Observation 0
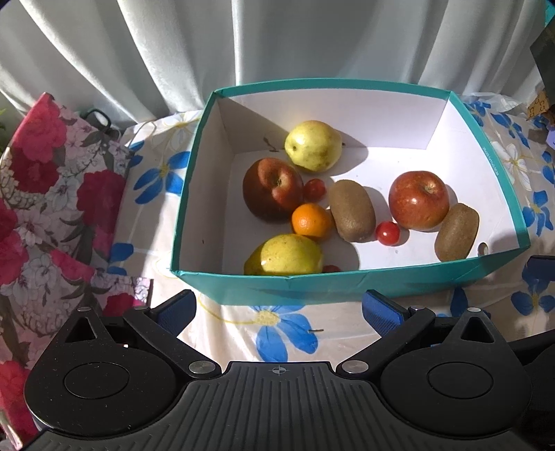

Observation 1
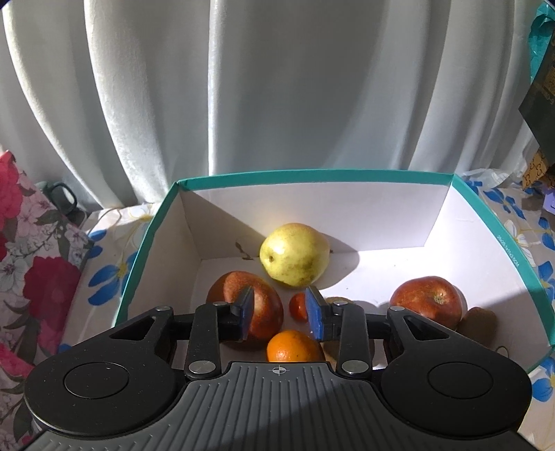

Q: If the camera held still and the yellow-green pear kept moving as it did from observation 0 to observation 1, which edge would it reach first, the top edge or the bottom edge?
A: the bottom edge
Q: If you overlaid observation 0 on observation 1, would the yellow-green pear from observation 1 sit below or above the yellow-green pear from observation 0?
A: below
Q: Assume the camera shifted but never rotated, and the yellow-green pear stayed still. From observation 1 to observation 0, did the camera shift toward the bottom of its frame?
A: yes
